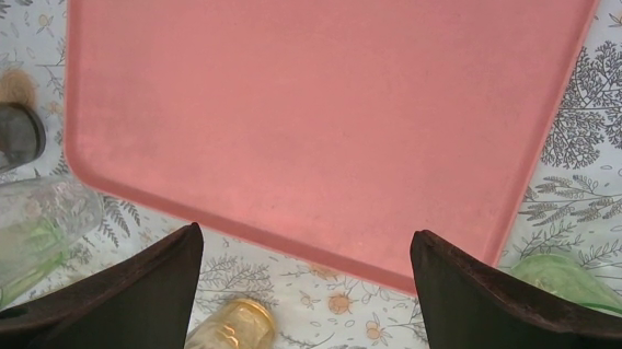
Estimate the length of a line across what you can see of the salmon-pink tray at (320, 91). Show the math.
Real span: about 39.3 cm
Edge pixels: (67, 106), (556, 106)
Span in pixels = 556 - 67 = 489 px
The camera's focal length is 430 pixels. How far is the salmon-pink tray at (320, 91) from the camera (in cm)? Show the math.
Distance = focal length * real span / span in pixels = 430 * 39.3 / 489 = 34.6 cm
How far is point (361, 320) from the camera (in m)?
0.367
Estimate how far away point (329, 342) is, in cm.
38.2
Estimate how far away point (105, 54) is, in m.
0.364
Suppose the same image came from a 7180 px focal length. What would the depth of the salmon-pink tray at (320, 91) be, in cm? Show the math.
Distance = focal length * real span / span in pixels = 7180 * 39.3 / 489 = 577.0 cm
